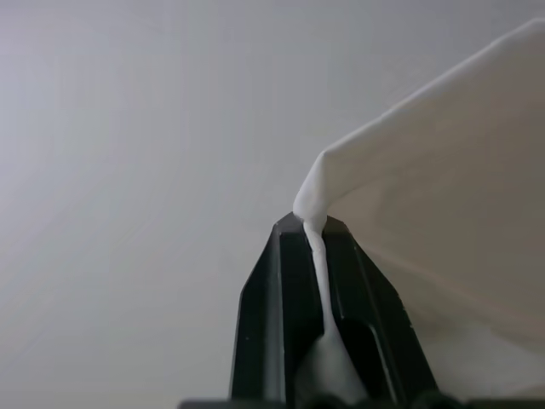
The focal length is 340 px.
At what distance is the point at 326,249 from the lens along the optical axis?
0.07 metres

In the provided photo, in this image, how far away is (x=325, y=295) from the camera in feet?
0.21

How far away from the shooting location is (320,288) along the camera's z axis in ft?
0.21
